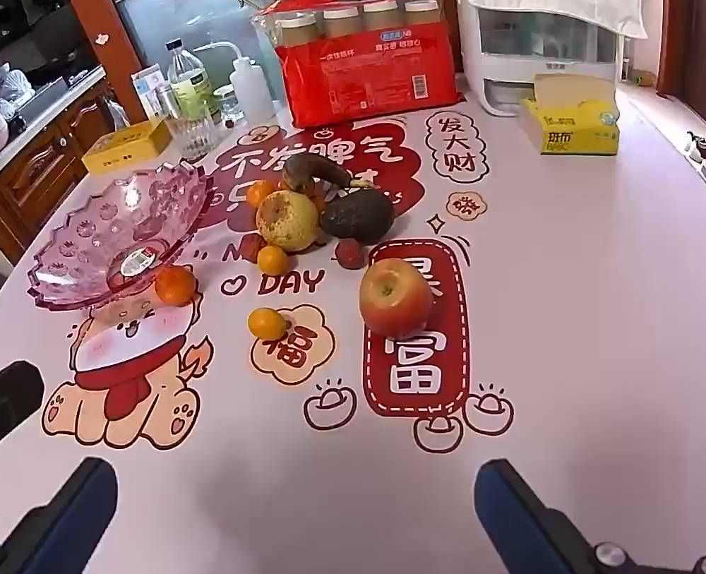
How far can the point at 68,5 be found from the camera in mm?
1586

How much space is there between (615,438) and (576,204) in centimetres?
30.3

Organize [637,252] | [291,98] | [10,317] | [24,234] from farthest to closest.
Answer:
[24,234] → [291,98] → [10,317] → [637,252]

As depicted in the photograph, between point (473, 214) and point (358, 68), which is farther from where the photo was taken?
point (358, 68)

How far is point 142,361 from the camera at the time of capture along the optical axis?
41.2 cm

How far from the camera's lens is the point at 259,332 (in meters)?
0.398

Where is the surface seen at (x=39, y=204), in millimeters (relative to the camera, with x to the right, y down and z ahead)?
(-1223, -371, 1367)

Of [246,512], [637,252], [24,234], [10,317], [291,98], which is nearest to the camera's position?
[246,512]

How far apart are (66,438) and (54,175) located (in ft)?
5.183

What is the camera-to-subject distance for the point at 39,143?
1.347 meters

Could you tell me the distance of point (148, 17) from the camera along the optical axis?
0.717 m

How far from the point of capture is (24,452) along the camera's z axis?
34.7cm

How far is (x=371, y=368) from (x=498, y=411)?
4.57 inches

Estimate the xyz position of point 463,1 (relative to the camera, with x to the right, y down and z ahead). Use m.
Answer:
(0.184, -0.446, 0.550)

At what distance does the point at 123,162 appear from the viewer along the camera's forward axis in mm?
762

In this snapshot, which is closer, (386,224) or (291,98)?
(386,224)

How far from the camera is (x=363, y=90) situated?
25.89 inches

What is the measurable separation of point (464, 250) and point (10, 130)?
1753 millimetres

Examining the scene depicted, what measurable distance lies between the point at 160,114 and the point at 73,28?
1.722 metres

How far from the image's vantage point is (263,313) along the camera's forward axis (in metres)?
0.399

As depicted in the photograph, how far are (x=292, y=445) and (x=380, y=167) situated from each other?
401mm

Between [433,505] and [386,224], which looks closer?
[433,505]

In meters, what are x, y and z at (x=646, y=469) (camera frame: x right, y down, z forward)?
(0.244, 0.135, 0.267)
